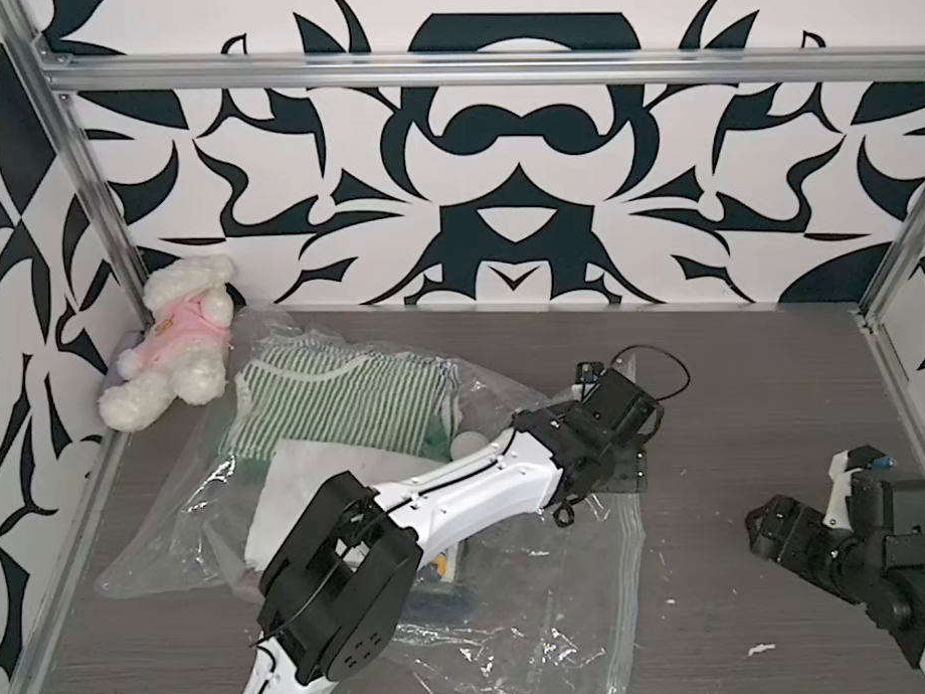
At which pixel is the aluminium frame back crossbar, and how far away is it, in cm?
(215, 66), 95.6 cm
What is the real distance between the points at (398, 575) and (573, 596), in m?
0.442
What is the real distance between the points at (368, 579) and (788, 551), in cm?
43.5
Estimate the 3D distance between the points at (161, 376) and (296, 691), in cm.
61.0
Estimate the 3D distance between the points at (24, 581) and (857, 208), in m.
1.240
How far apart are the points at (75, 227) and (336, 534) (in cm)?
77.1
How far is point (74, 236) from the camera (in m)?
1.067
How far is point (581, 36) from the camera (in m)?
0.935
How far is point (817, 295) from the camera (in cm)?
124.5
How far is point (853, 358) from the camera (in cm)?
120.3
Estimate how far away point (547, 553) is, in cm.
95.1
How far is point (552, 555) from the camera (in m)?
0.949
